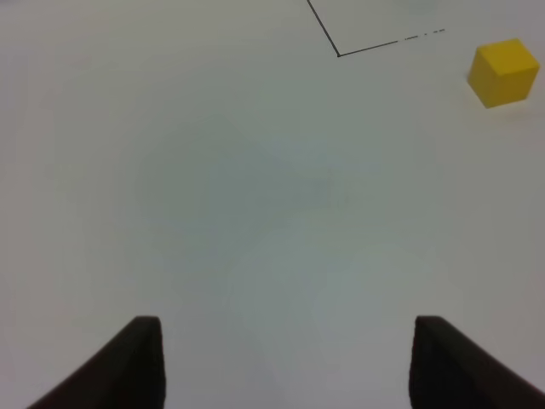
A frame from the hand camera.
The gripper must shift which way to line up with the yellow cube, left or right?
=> right
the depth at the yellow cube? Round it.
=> 18 in
